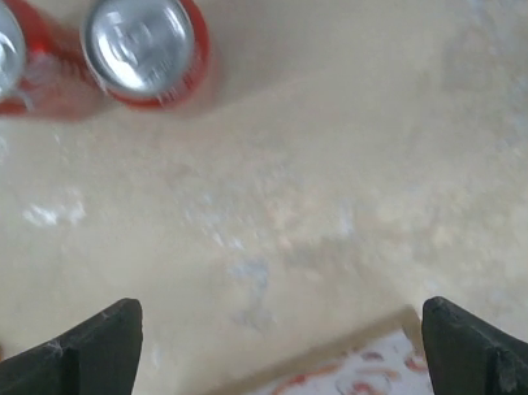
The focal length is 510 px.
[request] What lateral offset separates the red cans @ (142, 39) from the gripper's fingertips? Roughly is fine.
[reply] Left 7 cm
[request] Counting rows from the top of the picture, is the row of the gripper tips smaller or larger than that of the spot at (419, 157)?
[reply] Larger
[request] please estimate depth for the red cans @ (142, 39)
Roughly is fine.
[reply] 24 cm
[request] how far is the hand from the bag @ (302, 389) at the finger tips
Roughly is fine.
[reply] 20 cm
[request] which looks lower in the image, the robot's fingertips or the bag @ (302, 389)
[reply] The bag @ (302, 389)
